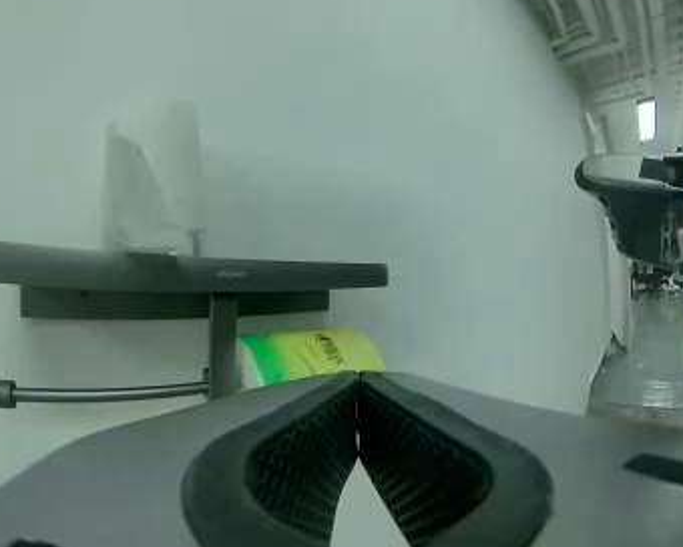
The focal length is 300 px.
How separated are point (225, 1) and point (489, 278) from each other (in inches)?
24.54

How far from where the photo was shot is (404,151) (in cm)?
41.6

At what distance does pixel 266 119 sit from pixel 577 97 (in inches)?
112.35

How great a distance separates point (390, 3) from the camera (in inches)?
15.96

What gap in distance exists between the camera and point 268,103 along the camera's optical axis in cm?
28.5

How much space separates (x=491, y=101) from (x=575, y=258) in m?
0.913

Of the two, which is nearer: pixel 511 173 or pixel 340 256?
pixel 340 256

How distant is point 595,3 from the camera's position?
3.394 feet

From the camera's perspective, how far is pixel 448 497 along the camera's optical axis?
0.230 ft

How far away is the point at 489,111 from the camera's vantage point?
0.618 metres

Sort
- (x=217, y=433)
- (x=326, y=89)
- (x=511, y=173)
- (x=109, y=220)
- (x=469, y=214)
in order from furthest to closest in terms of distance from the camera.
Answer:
1. (x=511, y=173)
2. (x=469, y=214)
3. (x=326, y=89)
4. (x=109, y=220)
5. (x=217, y=433)

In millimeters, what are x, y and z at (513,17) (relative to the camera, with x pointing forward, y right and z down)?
(914, 752, -1091)

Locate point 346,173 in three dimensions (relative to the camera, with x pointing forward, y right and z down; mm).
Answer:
(350, 6, -119)

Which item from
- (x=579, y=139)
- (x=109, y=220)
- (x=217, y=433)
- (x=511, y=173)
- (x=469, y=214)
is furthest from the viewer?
(x=579, y=139)

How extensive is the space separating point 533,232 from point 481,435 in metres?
0.876

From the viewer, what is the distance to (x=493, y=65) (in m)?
0.670

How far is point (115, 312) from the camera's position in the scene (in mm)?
212

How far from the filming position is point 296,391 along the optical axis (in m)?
0.097

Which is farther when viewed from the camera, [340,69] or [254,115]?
[340,69]

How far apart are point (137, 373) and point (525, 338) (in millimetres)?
798

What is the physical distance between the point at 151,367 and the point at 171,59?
0.905ft

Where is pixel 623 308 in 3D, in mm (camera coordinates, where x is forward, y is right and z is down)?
(2049, 2409, 395)

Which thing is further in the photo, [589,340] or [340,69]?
[589,340]
